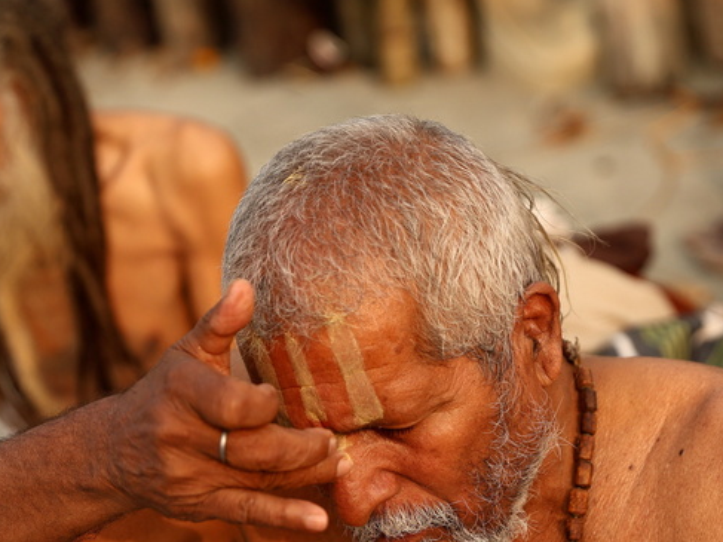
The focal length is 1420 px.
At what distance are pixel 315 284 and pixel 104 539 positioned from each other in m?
0.85

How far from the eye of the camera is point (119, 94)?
824 cm

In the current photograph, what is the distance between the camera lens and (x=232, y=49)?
8.46 metres

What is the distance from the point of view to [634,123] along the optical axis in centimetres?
675

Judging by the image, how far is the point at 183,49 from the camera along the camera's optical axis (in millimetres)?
8411

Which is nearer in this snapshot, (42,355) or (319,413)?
(319,413)

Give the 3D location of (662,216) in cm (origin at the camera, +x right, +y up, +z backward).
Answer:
(126, 23, -600)

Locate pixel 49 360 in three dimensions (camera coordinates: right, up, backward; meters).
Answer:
(-0.95, -0.27, -4.30)

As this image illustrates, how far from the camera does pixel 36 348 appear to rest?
169 inches

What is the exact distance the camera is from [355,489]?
2.34 meters

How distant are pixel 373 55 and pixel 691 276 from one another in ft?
9.46

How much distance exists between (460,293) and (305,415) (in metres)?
0.32

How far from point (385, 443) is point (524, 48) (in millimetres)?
5224

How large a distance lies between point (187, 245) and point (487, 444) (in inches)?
75.4

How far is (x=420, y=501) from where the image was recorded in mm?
2396

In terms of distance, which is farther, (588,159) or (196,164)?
(588,159)

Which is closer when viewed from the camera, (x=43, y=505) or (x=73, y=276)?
(x=43, y=505)

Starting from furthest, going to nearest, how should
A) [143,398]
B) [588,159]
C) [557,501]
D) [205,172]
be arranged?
[588,159] → [205,172] → [557,501] → [143,398]

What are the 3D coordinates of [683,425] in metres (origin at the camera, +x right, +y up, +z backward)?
(0.57, -0.27, -2.53)

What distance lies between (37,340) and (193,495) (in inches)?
89.5

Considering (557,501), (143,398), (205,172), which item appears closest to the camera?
(143,398)

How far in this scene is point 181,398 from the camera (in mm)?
2034

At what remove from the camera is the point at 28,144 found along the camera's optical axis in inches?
158
